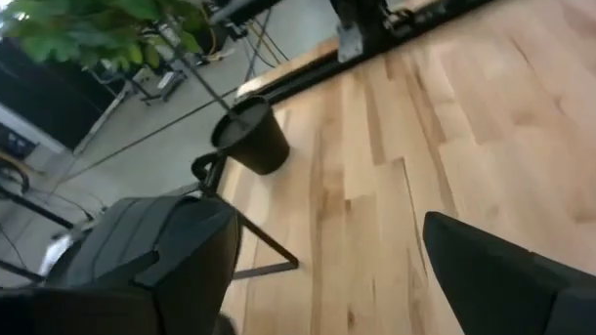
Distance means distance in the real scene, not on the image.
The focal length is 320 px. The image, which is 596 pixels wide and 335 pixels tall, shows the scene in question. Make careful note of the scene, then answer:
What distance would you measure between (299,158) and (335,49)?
29.6cm

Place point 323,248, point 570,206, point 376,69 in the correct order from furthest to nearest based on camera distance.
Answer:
point 376,69
point 323,248
point 570,206

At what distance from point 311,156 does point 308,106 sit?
5.86 inches

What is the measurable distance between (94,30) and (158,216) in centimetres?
22.8

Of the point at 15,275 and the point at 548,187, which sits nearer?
the point at 548,187

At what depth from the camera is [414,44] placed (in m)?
0.576

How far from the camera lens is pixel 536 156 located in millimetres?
328

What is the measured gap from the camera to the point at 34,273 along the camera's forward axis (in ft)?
8.491

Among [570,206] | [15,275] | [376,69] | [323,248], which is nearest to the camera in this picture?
[570,206]

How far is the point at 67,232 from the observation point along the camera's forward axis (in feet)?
9.217

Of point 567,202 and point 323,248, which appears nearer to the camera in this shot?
point 567,202

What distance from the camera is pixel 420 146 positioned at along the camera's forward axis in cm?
42.2

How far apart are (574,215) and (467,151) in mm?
126

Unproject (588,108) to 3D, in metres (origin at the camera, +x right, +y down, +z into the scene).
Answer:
(0.311, -0.063, 0.330)

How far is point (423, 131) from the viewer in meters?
0.436

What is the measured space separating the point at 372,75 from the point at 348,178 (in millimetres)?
237

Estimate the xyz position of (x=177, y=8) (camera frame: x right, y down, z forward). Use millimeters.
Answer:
(-153, -202, 402)

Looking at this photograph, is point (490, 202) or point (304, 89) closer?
point (490, 202)

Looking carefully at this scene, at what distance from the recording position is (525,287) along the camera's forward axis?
0.208 ft

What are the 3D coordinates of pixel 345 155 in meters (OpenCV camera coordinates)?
(0.073, -0.018, 0.490)

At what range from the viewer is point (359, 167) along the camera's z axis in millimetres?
459

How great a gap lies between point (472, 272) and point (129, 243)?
0.844 feet

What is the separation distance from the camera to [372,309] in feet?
1.059
